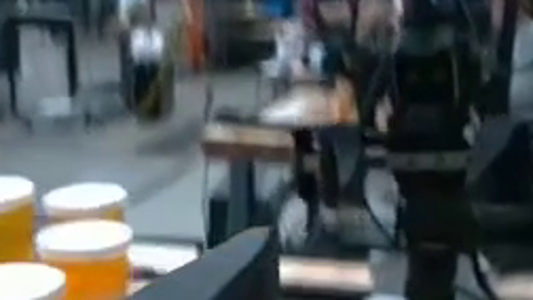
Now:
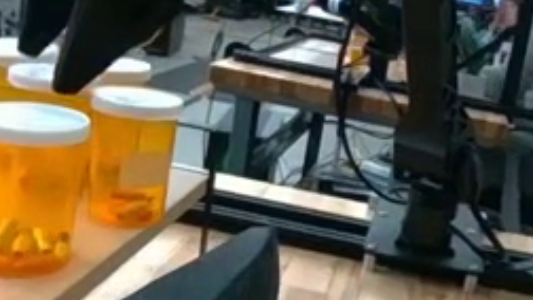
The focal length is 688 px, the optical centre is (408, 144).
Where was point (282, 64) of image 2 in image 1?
[270, 125]
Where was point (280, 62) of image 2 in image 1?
[268, 123]
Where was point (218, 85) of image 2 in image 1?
[210, 153]
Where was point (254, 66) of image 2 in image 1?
[243, 130]
